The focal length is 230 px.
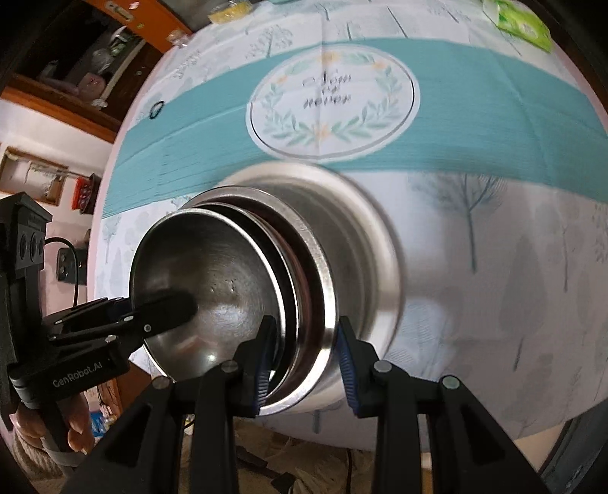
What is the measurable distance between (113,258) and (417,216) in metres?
0.463

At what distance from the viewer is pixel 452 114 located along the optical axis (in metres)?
0.159

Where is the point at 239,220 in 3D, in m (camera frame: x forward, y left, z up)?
(0.112, 0.033, 0.021)

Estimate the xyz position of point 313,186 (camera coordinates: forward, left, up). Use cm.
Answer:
(18.2, -0.7, 6.1)

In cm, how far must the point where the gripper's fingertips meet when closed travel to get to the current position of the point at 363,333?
5.3

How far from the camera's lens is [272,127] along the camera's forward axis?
22.2cm

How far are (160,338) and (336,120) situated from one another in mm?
242

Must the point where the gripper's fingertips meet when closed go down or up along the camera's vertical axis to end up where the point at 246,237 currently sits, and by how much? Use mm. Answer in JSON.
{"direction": "up", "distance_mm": 48}

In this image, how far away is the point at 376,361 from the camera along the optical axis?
0.082 metres

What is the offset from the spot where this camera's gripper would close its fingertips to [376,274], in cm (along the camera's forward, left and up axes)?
(2.9, -4.9, 2.7)

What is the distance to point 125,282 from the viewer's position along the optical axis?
0.957 ft

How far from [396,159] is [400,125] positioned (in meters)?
0.040

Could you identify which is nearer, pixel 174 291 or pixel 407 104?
pixel 174 291

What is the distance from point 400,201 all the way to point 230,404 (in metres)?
0.178

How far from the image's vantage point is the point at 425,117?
0.169 m

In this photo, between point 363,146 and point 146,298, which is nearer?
point 146,298

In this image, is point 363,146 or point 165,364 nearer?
point 165,364

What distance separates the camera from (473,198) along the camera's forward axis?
0.498 feet

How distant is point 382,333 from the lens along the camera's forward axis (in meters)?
0.153

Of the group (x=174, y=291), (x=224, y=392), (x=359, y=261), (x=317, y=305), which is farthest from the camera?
(x=359, y=261)

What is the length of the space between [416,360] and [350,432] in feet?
0.300

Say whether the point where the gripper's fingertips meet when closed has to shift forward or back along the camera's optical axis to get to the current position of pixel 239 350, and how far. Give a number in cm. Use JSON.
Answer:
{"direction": "back", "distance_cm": 4.1}

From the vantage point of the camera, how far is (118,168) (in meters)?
0.354

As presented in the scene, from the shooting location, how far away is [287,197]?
0.186 metres

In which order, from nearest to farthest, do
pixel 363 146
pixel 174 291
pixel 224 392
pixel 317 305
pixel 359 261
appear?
pixel 224 392 < pixel 317 305 < pixel 174 291 < pixel 359 261 < pixel 363 146

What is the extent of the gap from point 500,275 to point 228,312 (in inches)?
8.37

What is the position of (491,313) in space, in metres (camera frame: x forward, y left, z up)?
(0.140, -0.151, -0.042)
